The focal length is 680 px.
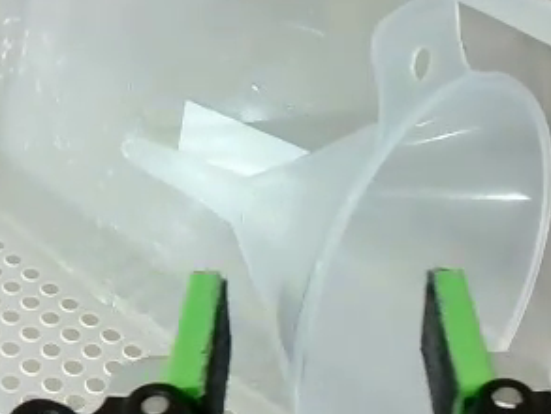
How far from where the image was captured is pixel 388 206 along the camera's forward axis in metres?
0.21

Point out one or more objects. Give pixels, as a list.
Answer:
- clear funnel (422, 239)

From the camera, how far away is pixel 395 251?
0.709 ft

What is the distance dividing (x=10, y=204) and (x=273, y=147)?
0.494 feet

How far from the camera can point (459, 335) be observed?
0.12 metres

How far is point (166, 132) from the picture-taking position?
24.3 centimetres

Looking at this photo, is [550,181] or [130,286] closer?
[550,181]

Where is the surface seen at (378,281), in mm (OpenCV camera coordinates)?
(34, 25, 223)

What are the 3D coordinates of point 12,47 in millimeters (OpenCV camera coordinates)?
(-111, -64, 266)

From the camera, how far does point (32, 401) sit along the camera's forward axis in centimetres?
10.3

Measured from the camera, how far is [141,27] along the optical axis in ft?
0.76

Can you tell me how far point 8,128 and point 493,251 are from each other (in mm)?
208

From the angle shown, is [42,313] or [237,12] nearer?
[237,12]

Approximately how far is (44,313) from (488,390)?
0.729 ft

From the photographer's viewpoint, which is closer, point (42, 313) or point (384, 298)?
point (384, 298)

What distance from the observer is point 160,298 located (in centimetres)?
27.9

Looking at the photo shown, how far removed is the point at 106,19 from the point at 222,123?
0.06m

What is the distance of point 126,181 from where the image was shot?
10.31 inches
